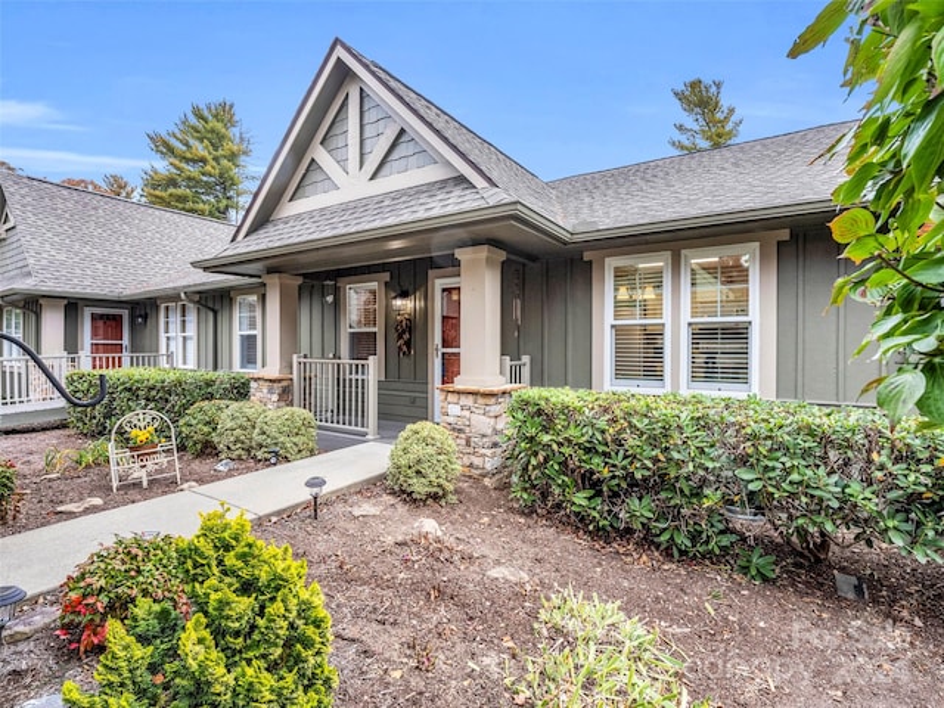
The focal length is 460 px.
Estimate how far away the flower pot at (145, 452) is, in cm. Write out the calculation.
Edge pixels: (130, 456), (158, 451)
Actual size ~ 33.1 cm
Size in the image = sqrt((158 - 130)**2 + (456 - 451)**2) = 28 px
Distance = focal length * actual size / size in the image = 460 * 33.1 / 28 = 543.8 cm
